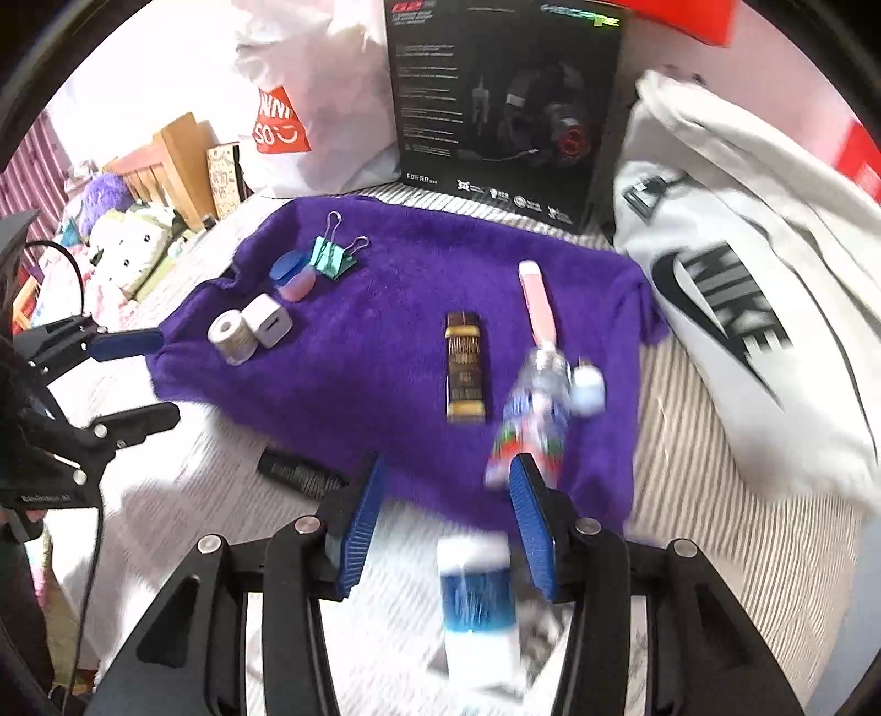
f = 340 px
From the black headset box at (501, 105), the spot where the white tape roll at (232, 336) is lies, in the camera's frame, 20.4 centimeters to the left, 20.7 centimeters down and 1.4 centimeters back.
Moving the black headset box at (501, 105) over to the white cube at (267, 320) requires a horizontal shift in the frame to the left.
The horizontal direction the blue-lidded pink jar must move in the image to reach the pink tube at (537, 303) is right.
